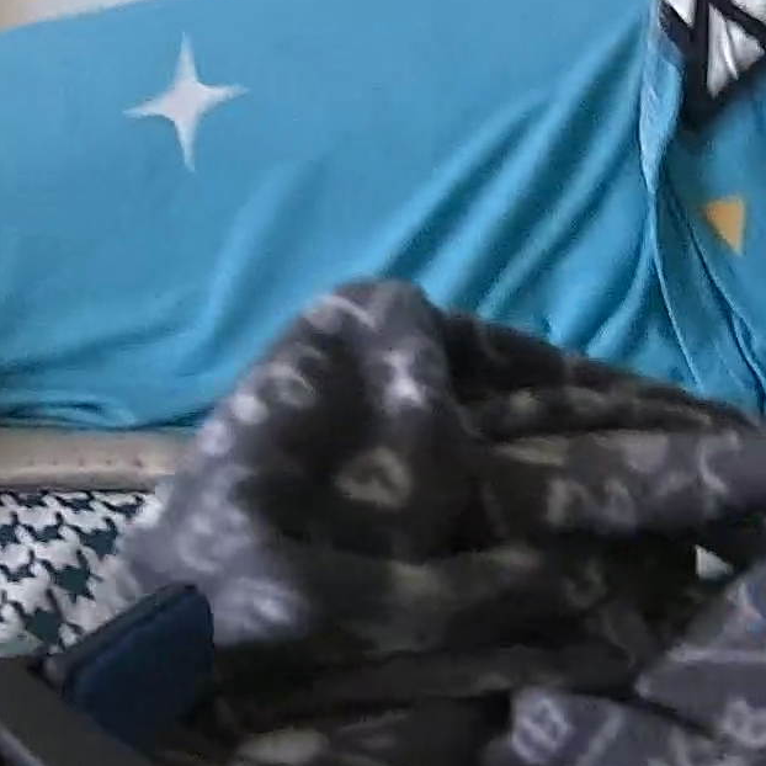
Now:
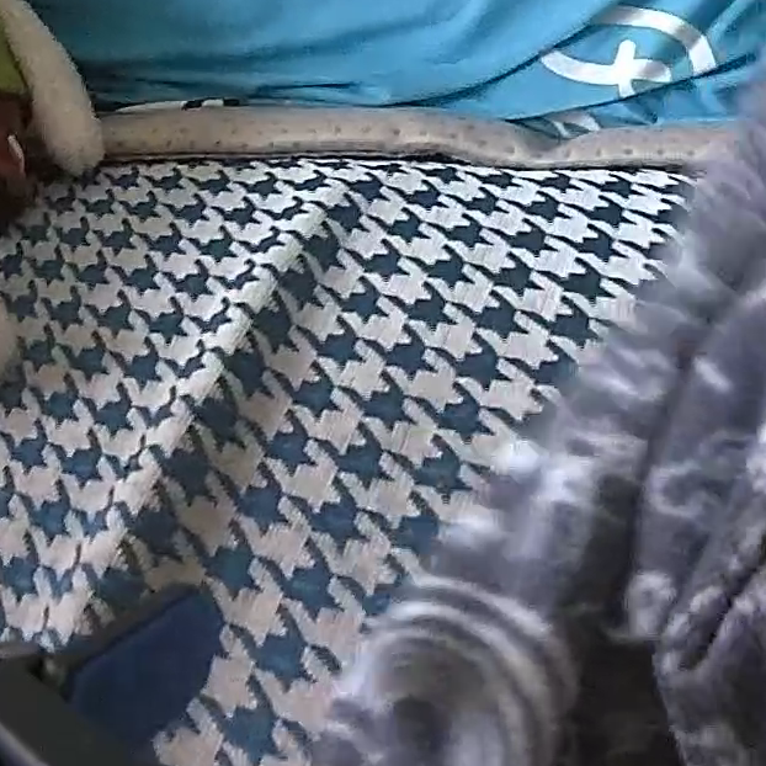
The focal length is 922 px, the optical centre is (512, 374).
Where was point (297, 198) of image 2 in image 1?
[33, 552]
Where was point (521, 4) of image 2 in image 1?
[262, 302]
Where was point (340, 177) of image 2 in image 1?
[79, 524]
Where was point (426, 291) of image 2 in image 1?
hidden
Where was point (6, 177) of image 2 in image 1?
out of view
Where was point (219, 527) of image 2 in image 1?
out of view
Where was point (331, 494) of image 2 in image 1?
out of view
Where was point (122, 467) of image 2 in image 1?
out of view
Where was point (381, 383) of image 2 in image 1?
out of view
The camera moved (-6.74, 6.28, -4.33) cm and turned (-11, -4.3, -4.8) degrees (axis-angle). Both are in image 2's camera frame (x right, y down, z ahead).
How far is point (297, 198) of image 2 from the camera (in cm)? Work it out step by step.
Match in image 1: (33, 552)
Lens distortion: too large to triangulate
Estimated depth ≈ 36.3 cm
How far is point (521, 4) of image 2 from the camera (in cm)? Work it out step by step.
Match in image 1: (262, 302)
Lens distortion: too large to triangulate
Estimated depth ≈ 37.9 cm
